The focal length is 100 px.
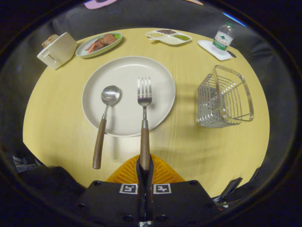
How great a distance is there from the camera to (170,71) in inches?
10.07

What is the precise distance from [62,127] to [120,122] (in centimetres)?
19.2

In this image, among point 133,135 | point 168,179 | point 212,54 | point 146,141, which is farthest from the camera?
point 212,54

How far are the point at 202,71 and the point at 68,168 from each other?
0.506 m

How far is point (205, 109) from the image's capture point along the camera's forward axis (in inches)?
6.77

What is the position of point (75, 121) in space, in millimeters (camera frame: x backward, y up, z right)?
(-219, -22, -201)

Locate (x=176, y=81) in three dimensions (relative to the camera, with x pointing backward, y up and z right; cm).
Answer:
(-24.5, 9.3, 6.6)

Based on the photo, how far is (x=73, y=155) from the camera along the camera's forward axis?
0.625 feet

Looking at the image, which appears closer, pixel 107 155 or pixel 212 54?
pixel 107 155

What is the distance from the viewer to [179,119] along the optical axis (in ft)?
0.710

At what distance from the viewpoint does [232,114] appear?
0.712 ft

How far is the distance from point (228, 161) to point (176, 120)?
19.2 cm

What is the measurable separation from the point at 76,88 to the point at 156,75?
0.248 meters

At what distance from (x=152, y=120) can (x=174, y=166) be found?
121 millimetres

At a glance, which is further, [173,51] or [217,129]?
[173,51]

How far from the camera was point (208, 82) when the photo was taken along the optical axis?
160 millimetres

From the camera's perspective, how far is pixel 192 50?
287 mm

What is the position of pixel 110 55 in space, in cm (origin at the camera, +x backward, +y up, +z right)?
(-28.8, 23.5, -13.7)

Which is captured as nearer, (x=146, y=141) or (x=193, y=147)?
(x=146, y=141)

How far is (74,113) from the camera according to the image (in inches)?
8.93

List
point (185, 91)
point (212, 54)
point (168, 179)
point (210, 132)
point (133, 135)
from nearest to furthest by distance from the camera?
point (168, 179) < point (133, 135) < point (210, 132) < point (185, 91) < point (212, 54)

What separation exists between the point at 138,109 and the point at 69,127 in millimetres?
202

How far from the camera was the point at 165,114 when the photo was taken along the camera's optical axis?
7.78 inches
